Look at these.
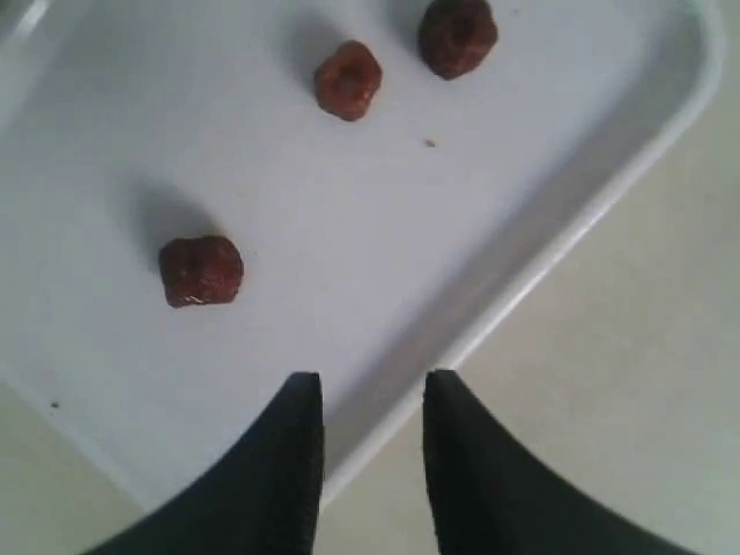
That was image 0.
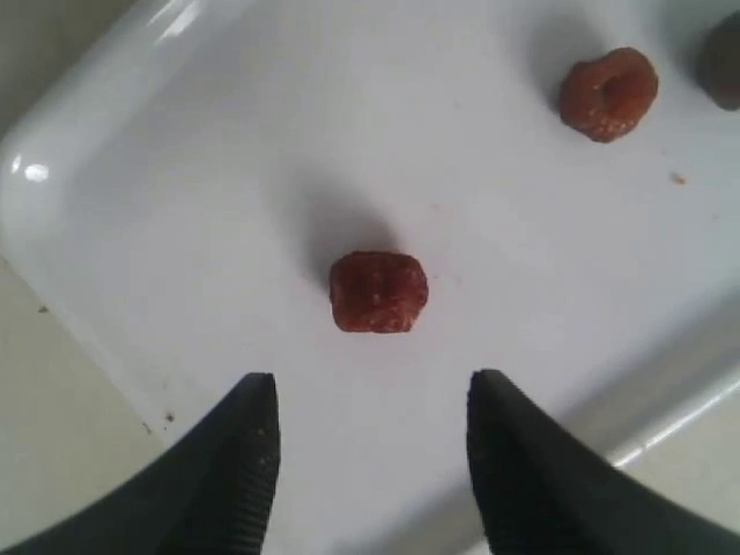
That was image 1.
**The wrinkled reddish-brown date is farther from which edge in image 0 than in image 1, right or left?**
Right

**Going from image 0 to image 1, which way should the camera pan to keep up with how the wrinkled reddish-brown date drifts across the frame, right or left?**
Right

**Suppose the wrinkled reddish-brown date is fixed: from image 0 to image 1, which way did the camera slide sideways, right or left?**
Left

